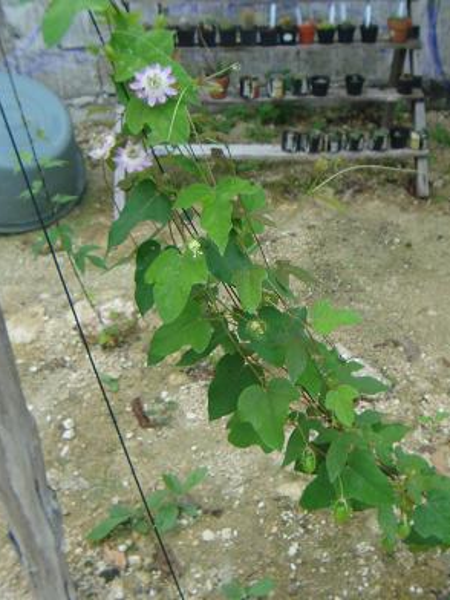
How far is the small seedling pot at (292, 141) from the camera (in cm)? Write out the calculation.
Edge pixels: (291, 129), (291, 152)
Physical size ≈ 14.3 cm
Size in the image = 152 − 129 = 23 px
Focal length ≈ 640 px
Depth = focal length × physical size / size in the image = 640 × 14.3 / 23 = 397.9 cm
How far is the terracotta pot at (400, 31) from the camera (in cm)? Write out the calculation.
Edge pixels: (399, 17), (399, 43)
Physical size ≈ 16.5 cm
Size in the image = 43 − 17 = 26 px
Depth = focal length × physical size / size in the image = 640 × 16.5 / 26 = 406.2 cm
